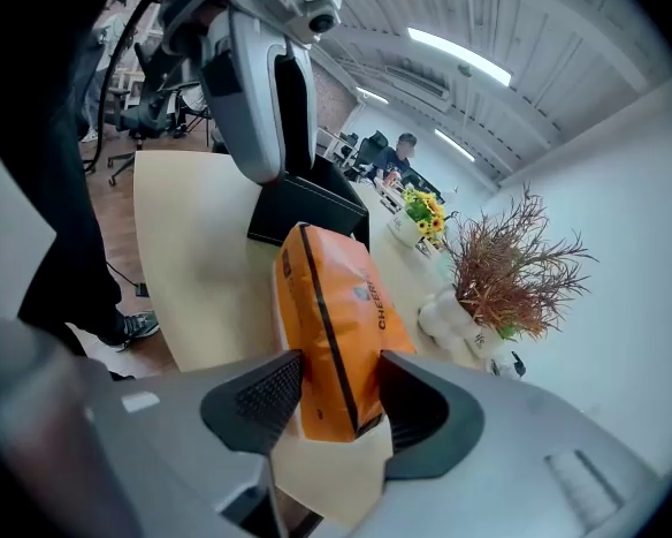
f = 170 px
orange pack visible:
yes
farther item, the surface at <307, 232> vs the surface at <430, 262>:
the surface at <430, 262>
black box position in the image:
<310, 211>
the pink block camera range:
not found
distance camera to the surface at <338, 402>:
8 cm
